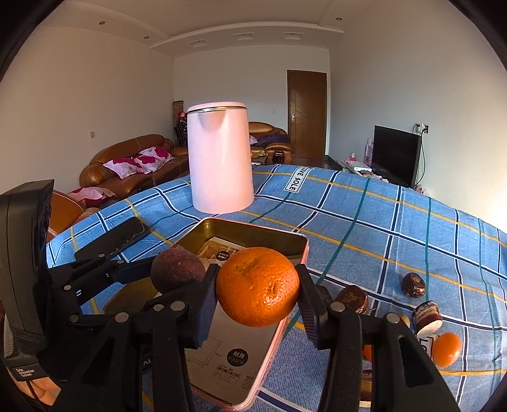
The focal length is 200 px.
Choose which is wider in reality, the orange at pixel column 257, row 282 or the pale pink kettle.
=> pale pink kettle
I need the blue checked cloth at pixel column 370, row 232 at the orange at pixel column 257, row 282. Do I move it left or right in the picture?
=> left
If the pale pink kettle stays put, which way does the blue checked cloth at pixel column 370, row 232 go to reach it, right or left?
=> left
Using the pale pink kettle as the anchor, which vertical direction in the image is the orange at pixel column 257, row 282? Answer up or down.
=> down
